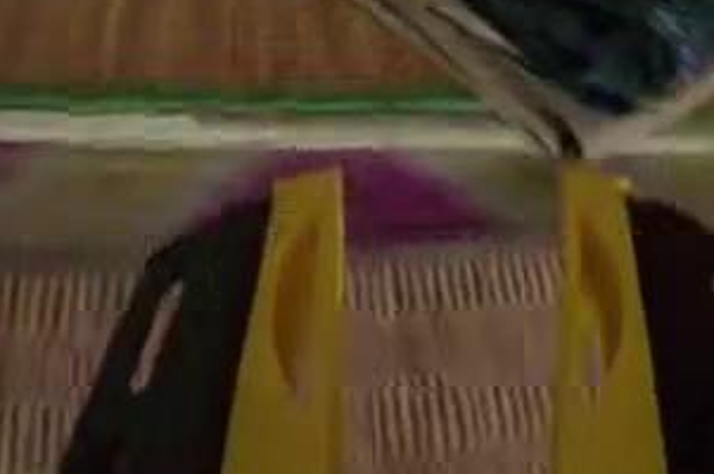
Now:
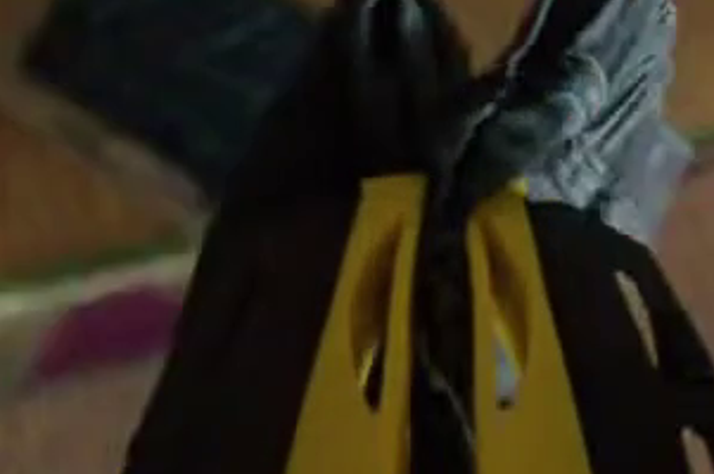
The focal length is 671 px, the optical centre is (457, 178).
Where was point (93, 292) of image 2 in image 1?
[305, 142]
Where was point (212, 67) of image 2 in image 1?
out of view
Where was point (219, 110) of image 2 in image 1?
out of view
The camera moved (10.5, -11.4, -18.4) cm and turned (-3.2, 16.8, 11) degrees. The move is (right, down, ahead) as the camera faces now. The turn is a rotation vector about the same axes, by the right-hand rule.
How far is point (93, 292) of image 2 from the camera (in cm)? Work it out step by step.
Match in image 1: (305, 142)
Lens distortion: too large to triangulate
Estimated depth ≈ 52.8 cm
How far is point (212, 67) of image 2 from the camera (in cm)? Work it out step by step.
Match in image 1: out of view, so can't triangulate
Estimated depth ≈ 64.4 cm
